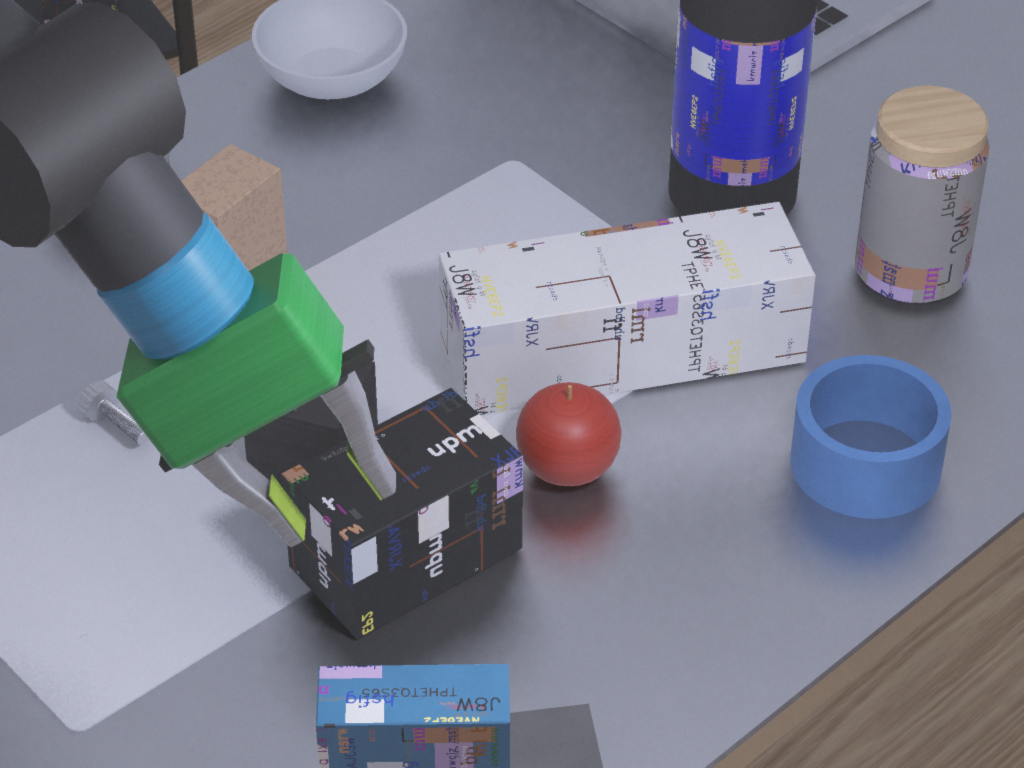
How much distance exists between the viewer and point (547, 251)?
1.567 m

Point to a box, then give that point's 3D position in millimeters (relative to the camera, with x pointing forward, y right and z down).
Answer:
[414,527], at (1407, -54, 80)

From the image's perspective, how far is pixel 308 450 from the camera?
149.2 cm

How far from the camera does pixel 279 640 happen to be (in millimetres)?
1436

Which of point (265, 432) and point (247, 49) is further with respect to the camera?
point (247, 49)

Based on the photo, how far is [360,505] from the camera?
140.3cm

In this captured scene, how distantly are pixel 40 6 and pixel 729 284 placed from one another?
135.8cm

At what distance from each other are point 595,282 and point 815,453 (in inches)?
6.79

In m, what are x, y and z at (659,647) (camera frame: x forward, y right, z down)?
(1.434, 0.084, 0.149)

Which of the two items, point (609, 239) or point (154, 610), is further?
point (609, 239)

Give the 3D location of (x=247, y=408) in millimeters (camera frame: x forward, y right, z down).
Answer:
(1127, -118, 11)

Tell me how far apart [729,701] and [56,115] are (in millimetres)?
554

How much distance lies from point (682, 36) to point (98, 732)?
1.919 feet

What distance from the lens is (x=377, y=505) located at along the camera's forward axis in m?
1.403

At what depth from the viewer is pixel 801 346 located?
1.593 metres

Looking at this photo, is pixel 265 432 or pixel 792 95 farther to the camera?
pixel 792 95

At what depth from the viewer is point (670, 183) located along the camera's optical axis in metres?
1.719

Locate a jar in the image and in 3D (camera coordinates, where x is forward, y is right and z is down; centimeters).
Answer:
(922, 194), at (157.9, 25.6, -11.8)

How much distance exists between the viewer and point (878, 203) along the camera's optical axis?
160.4 cm
